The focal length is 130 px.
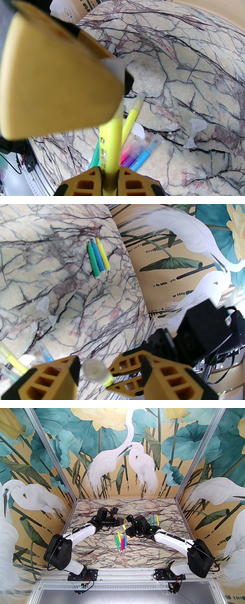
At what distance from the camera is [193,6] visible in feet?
0.889

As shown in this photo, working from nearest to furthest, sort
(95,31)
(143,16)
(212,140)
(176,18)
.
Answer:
(212,140), (176,18), (143,16), (95,31)

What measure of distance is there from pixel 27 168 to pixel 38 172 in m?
0.062

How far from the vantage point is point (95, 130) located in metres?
0.265

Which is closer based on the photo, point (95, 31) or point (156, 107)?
point (156, 107)

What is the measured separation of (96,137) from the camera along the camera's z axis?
257mm

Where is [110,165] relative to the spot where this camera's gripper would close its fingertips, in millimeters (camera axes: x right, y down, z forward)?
(-2, -6, -15)

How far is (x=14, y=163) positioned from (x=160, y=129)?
21.74 inches

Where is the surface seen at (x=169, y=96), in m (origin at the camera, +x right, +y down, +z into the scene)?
(0.111, -0.005, 0.223)

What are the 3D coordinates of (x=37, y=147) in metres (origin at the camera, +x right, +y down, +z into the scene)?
(-0.227, 0.150, 0.328)

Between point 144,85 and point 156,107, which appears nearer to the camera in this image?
point 156,107

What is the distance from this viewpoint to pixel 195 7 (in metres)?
0.268

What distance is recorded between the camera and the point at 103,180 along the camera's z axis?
0.258ft

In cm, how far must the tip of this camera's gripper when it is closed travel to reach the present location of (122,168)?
1.3

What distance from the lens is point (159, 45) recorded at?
0.273 meters

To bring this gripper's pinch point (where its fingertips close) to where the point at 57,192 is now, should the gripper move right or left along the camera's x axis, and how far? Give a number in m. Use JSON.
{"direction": "left", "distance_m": 0.032}

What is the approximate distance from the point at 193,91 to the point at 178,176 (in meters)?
0.157

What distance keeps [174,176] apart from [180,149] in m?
0.049

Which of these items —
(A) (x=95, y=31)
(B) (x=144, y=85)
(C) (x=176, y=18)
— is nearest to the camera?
(B) (x=144, y=85)

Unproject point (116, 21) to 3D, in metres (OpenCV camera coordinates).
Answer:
(0.023, -0.269, 0.384)

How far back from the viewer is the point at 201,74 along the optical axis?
0.205m

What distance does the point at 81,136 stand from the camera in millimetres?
274

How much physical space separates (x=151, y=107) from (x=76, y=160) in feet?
0.643

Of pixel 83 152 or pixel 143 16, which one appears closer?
pixel 83 152

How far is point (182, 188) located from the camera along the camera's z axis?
0.147 m

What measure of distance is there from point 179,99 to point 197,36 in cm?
18.7

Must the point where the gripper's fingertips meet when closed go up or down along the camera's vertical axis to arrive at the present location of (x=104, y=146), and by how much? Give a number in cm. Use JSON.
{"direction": "up", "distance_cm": 2.1}
